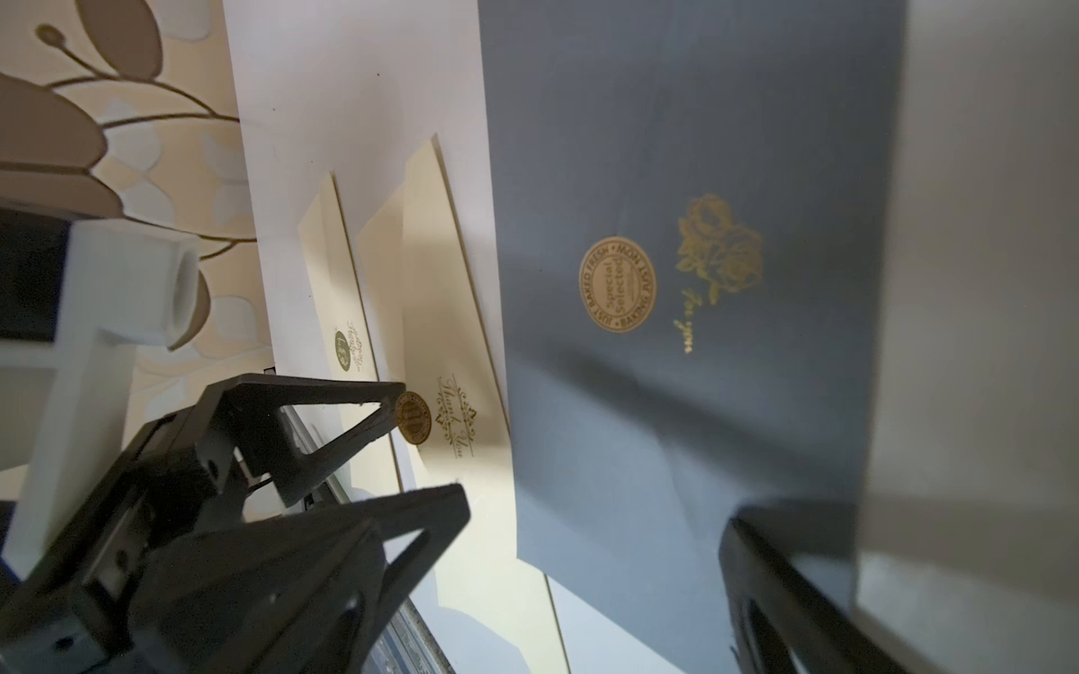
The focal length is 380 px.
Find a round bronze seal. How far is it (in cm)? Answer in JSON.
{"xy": [410, 410], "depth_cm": 22.1}
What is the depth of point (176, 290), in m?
0.135
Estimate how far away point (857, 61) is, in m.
0.067
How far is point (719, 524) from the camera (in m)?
0.098
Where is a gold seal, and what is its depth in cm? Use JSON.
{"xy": [616, 265], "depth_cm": 10.8}
